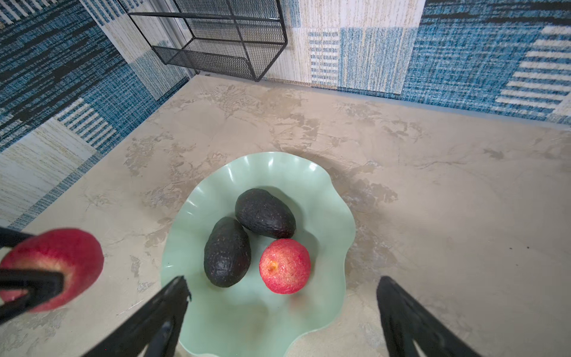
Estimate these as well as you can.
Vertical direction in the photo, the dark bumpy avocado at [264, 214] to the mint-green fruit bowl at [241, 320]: down.
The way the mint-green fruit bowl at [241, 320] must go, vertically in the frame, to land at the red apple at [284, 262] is up.
